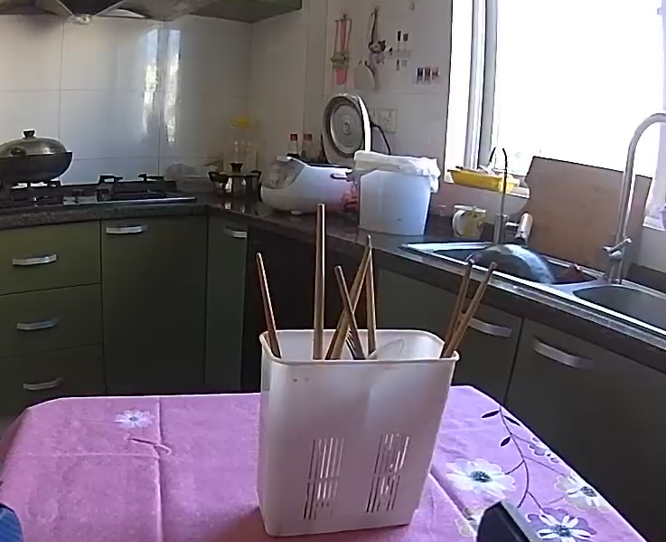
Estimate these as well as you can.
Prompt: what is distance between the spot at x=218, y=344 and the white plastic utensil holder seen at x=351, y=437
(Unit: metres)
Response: ~1.65 m

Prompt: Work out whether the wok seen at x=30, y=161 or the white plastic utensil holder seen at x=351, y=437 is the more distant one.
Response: The wok

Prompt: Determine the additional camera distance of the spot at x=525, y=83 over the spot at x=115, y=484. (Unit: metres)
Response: ~1.25 m

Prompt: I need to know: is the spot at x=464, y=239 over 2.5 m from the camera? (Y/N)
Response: N

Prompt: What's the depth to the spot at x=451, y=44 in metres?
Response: ~1.74 m

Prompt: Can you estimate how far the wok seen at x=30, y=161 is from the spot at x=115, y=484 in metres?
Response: ~1.58 m

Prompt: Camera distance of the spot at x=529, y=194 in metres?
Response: ~1.53 m

